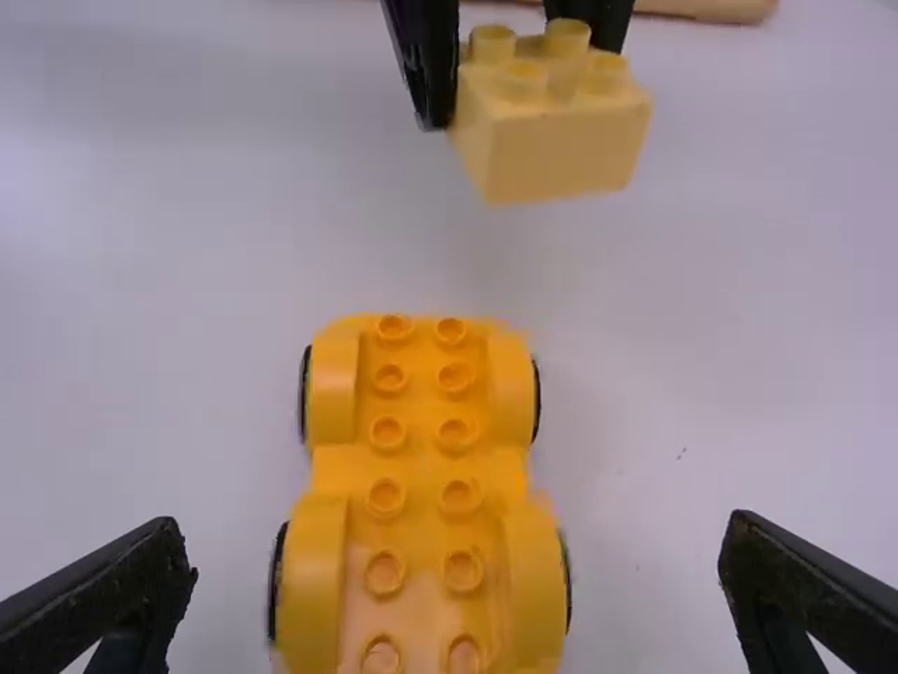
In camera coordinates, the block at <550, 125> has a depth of 10.0cm.
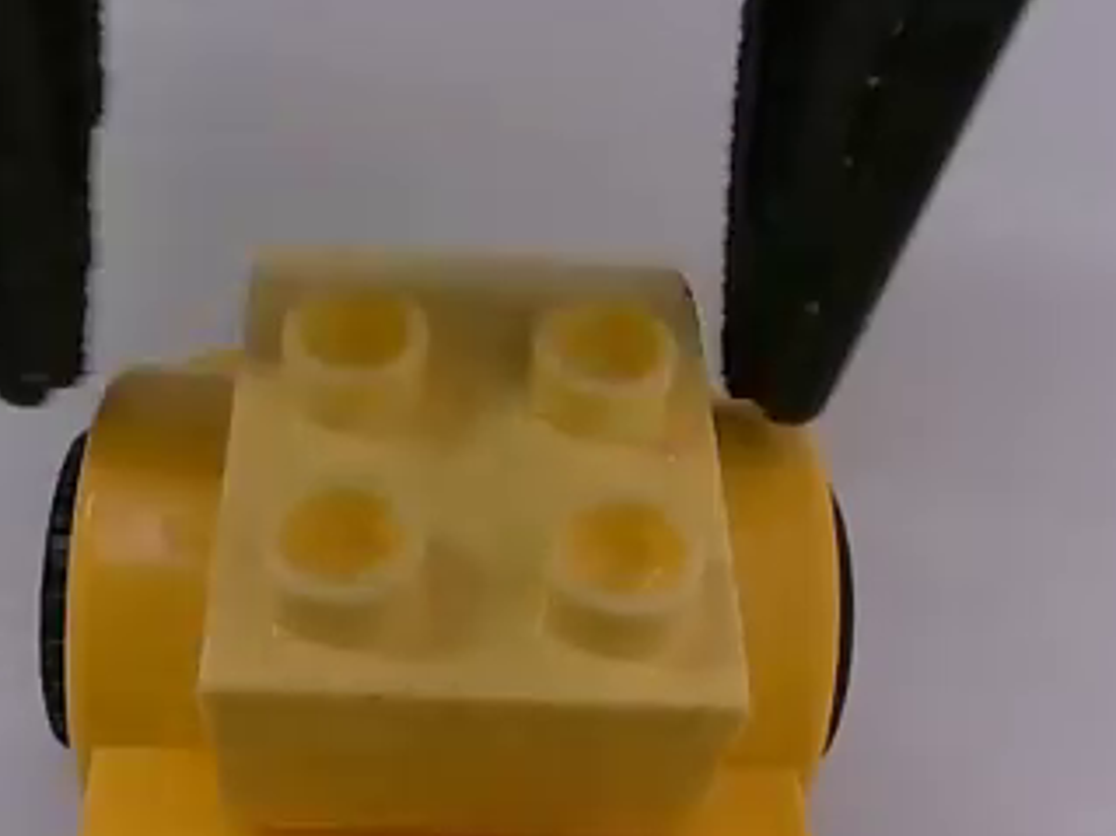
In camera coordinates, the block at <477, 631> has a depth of 8.2cm.
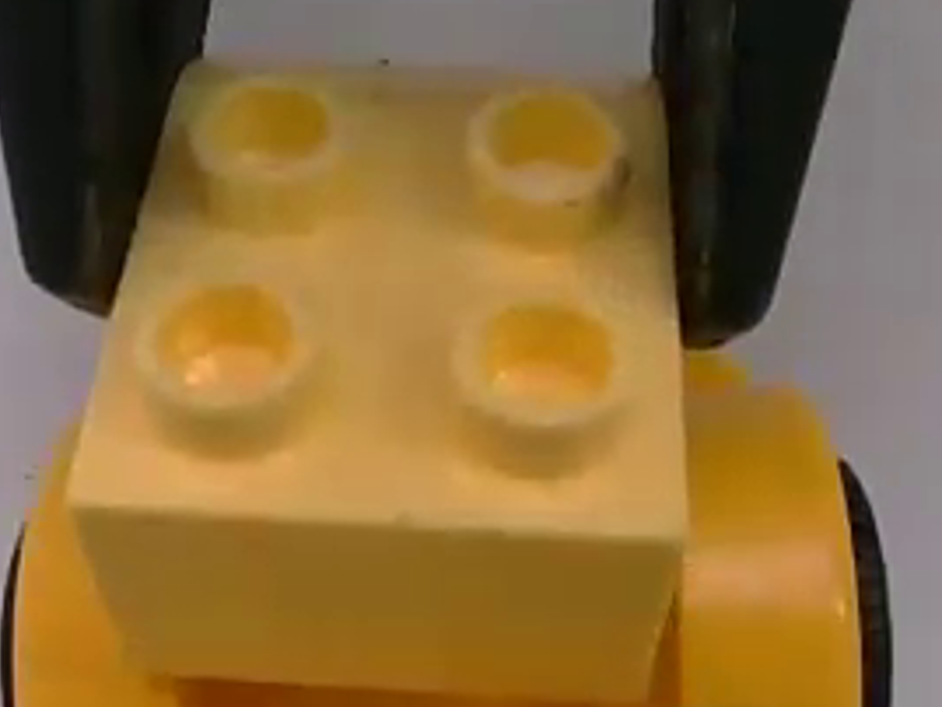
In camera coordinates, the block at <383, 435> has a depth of 7.3cm.
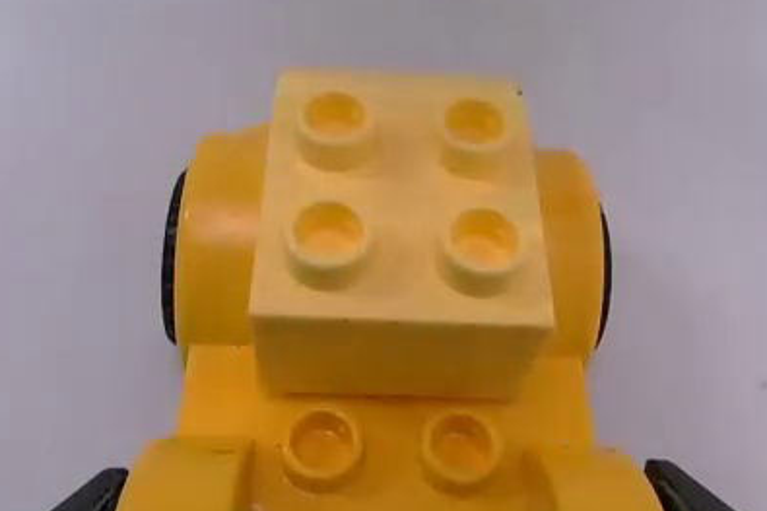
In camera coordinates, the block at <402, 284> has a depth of 8.2cm.
